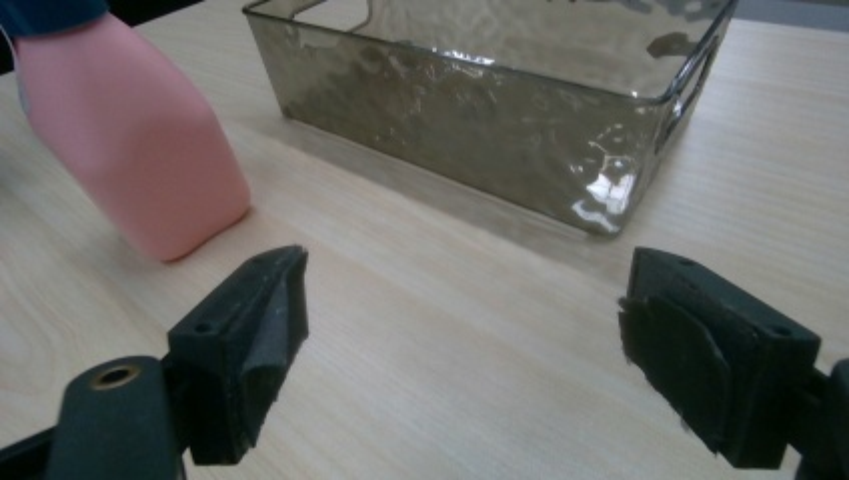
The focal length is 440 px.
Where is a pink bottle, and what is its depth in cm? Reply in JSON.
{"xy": [131, 141], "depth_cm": 18.6}
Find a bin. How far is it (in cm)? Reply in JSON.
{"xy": [481, 99], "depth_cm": 20.5}
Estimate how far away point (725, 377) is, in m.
0.068
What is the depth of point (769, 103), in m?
0.294
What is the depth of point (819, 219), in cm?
21.8
